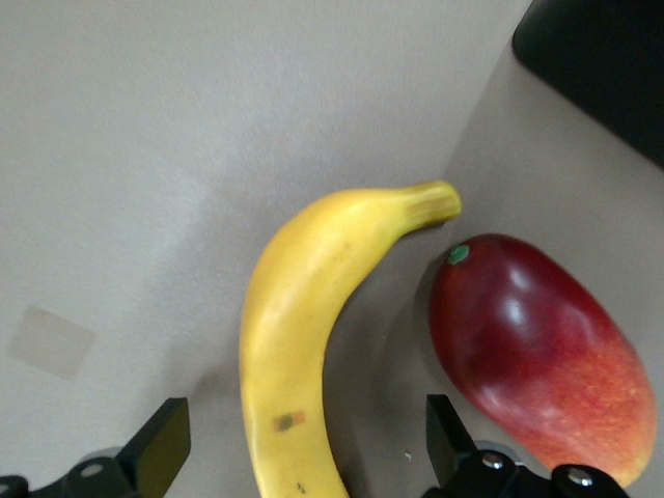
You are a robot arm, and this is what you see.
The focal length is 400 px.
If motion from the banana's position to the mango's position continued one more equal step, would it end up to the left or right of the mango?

right

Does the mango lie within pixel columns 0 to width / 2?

no

